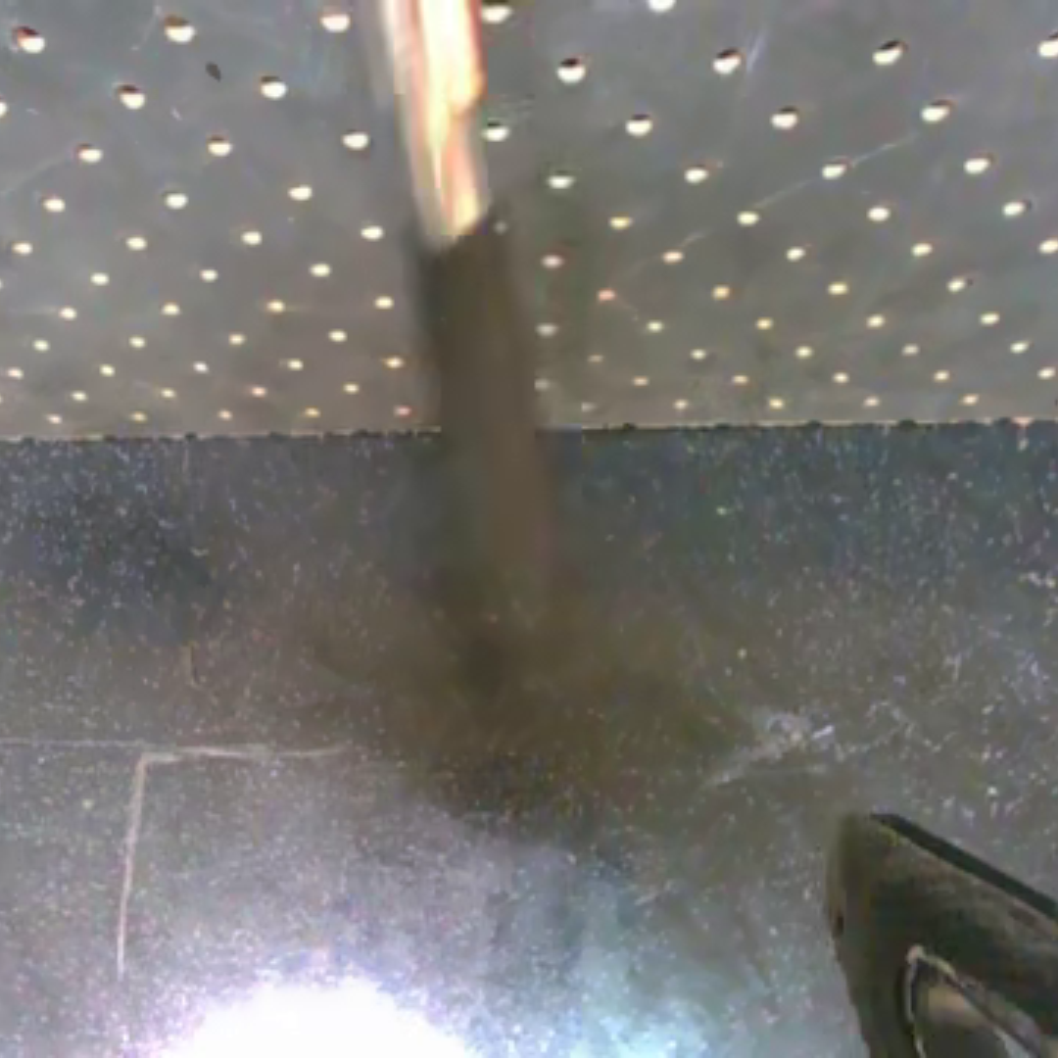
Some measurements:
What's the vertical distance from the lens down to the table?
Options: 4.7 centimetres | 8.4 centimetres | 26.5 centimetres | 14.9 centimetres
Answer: 26.5 centimetres
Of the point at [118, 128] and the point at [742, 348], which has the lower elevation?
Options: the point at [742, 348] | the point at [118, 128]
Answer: the point at [742, 348]
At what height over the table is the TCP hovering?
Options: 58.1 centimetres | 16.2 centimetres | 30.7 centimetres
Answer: 16.2 centimetres
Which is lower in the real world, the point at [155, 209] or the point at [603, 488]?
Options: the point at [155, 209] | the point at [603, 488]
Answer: the point at [603, 488]
